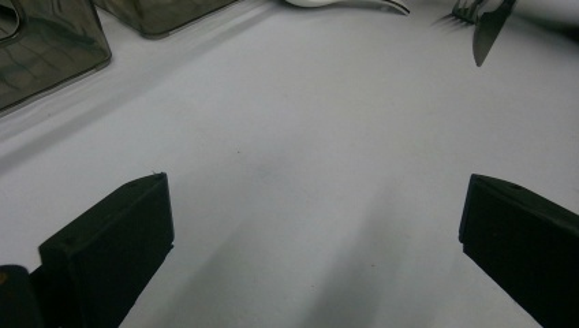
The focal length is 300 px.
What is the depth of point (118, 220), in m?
0.061
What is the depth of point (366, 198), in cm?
14.6
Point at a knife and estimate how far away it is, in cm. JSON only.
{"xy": [490, 21], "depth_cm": 27.9}
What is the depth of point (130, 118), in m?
0.154
